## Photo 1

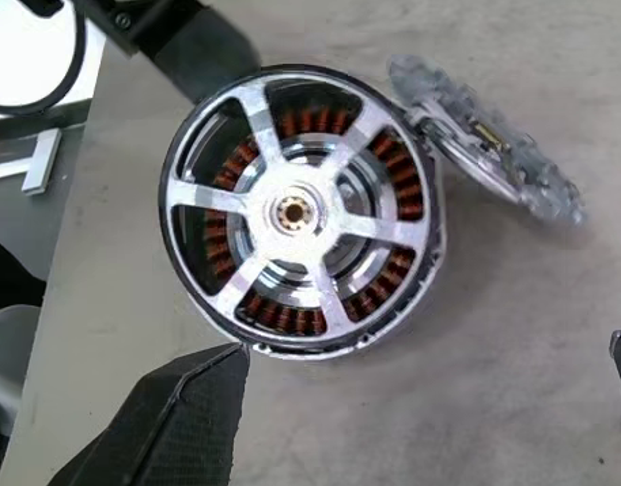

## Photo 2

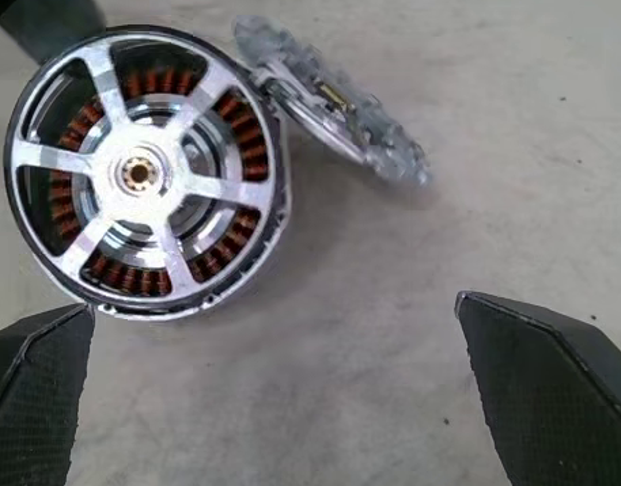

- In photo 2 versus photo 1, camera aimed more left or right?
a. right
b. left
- a
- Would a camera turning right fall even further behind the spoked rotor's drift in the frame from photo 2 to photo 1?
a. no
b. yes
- a
